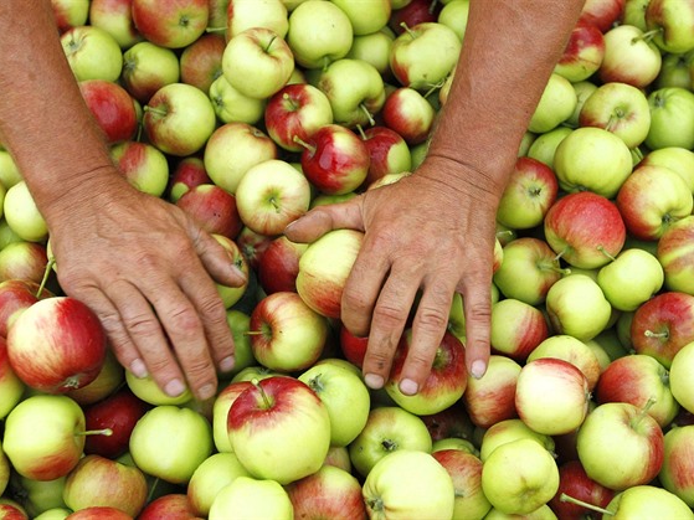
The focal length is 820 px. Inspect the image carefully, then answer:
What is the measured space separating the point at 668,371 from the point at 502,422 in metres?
0.50

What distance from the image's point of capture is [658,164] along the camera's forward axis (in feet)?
8.48

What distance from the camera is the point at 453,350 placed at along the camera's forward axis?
203 cm

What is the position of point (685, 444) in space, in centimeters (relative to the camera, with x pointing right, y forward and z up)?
(80, 195, -44)

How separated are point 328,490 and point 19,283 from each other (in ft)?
3.05

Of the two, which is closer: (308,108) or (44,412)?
(44,412)

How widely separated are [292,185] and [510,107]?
2.13ft

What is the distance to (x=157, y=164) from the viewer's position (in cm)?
253

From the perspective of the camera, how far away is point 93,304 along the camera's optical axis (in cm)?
190

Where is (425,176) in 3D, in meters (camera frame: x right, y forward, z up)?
(0.20, 2.12, 0.21)

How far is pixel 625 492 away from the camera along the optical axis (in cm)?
182

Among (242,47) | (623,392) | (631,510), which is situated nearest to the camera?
(631,510)

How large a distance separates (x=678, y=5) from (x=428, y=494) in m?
1.98

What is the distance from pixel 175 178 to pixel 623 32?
1.59 m

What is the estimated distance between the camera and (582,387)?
1927 mm

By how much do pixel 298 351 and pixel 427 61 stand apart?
115cm

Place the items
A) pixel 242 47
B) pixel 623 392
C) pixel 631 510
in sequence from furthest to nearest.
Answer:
pixel 242 47
pixel 623 392
pixel 631 510

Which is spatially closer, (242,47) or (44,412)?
(44,412)

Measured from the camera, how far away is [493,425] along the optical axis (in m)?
2.07

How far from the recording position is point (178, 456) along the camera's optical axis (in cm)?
194

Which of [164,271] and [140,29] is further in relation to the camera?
[140,29]

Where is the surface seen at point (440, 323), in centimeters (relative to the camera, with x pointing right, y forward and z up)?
(21, 190, -15)

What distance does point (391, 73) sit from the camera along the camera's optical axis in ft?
9.63
